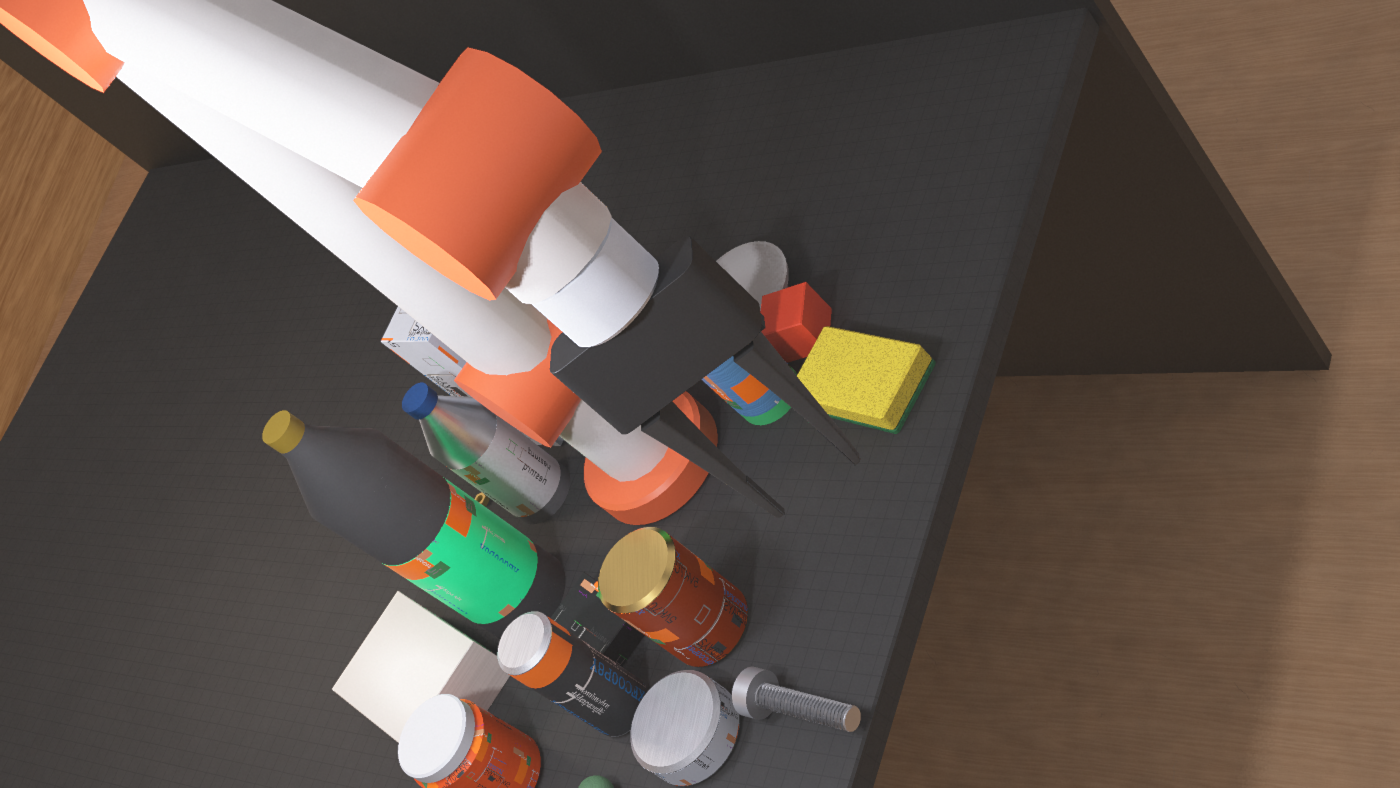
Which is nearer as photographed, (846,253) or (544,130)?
(544,130)

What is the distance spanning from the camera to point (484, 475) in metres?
1.535

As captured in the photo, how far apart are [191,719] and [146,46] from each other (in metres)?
0.926

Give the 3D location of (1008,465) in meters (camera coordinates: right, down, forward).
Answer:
(0.379, 0.088, 2.120)

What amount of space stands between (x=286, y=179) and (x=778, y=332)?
1.534ft

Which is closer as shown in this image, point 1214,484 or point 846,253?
point 846,253

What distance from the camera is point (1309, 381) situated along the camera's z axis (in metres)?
1.934

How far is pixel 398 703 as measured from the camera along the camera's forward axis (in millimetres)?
1489

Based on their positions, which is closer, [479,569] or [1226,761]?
[479,569]

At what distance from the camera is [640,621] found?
132.4 cm

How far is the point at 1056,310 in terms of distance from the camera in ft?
6.593

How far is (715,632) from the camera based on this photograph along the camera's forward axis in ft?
4.440

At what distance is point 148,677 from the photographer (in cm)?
183.4

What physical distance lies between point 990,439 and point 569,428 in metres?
0.862

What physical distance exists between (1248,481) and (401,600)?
3.122ft

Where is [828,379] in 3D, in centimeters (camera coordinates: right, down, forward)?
(10.7, -1.2, 143.2)

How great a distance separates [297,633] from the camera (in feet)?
5.649

